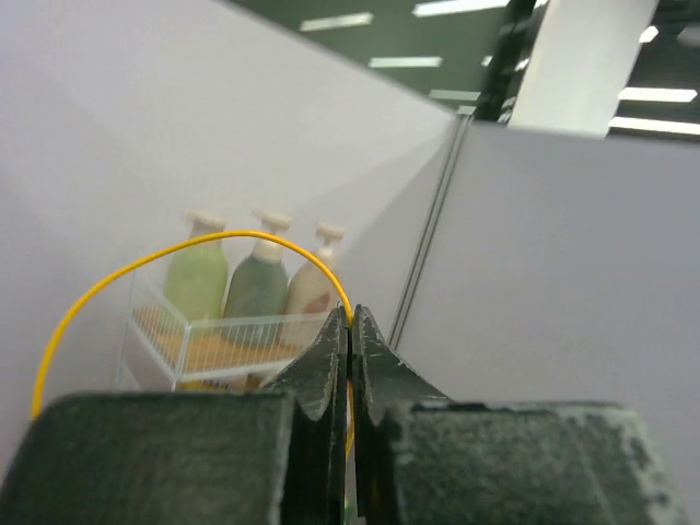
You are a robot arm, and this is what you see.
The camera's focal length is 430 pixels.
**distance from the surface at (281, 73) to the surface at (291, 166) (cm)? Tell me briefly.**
My estimate is 18.2cm.

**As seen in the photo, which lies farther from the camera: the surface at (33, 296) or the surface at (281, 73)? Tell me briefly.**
The surface at (281, 73) is more distant.

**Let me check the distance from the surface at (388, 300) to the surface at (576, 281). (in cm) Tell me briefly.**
approx 49.2cm

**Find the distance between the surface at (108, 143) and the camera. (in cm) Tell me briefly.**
About 69.4cm.

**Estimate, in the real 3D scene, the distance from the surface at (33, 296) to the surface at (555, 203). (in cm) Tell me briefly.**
Close to 103.6cm.

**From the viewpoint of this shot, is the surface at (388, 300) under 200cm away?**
yep

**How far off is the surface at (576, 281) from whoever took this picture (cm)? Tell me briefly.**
Maybe 91.5cm.

